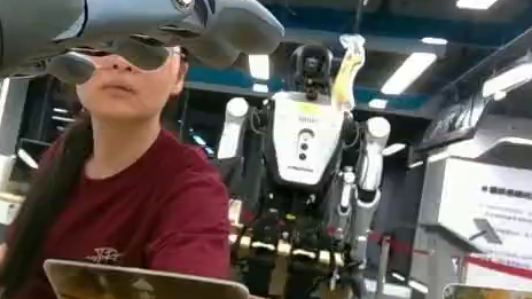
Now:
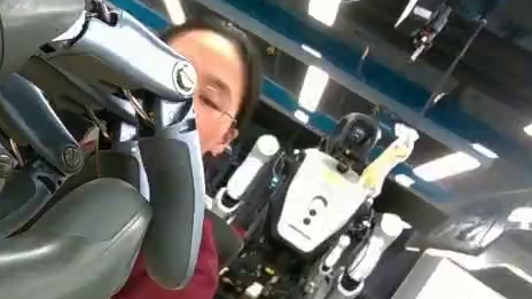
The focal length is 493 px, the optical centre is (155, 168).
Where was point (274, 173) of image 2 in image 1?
[254, 129]
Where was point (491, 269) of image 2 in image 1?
[493, 149]
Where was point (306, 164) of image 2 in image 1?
[278, 107]
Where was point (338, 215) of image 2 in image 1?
[328, 139]
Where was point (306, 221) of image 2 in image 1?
[302, 157]
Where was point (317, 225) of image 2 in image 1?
[312, 156]
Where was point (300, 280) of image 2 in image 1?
[322, 213]
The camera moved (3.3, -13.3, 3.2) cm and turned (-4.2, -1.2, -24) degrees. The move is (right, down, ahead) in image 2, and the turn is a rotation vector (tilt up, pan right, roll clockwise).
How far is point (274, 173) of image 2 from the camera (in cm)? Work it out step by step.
Same point in image 1: (254, 129)
Lens distortion: small
Corrected for the turn = (254, 129) rotated by (4.2, 1.2, 24) degrees = (280, 140)
Shift in y = 140 - 173 = -33 px
Pixels from centre = 140 - 168 = -28 px
Depth = (focal length · move down - pixels from centre · move ahead) / shift = (493 · (-13.3) - (-28) · 3.2) / (-33) = (-6556.9 - (-89.6)) / (-33) = -6467.3 / (-33) = 196.0 cm
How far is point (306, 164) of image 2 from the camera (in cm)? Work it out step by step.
Same point in image 1: (278, 107)
Lens distortion: small
Corrected for the turn = (278, 107) rotated by (4.2, 1.2, 24) degrees = (312, 129)
Shift in y = 129 - 164 = -35 px
Pixels from centre = 129 - 168 = -39 px
Depth = (focal length · move down - pixels from centre · move ahead) / shift = (493 · (-13.3) - (-39) · 3.2) / (-35) = (-6556.9 - (-124.8)) / (-35) = -6432.1 / (-35) = 183.8 cm
